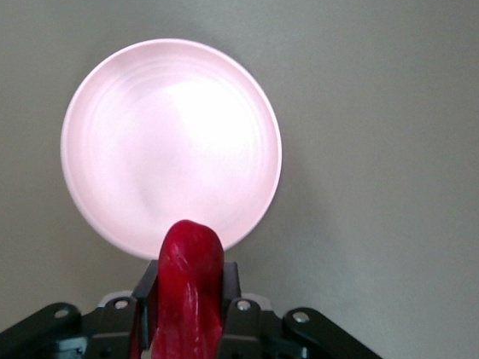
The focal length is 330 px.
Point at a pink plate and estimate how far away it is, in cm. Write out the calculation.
Location: (171, 135)
Opposite edges: (62, 161), (278, 132)
Apparent size = √((278 − 62)² + (161 − 132)²) = 218 px
Physical size ≈ 19.6 cm
Depth = focal length × physical size ÷ apparent size = 330 × 19.6 ÷ 218 = 29.7 cm
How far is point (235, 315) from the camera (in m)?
0.113
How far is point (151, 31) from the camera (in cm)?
30.4
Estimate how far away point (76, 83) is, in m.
0.319
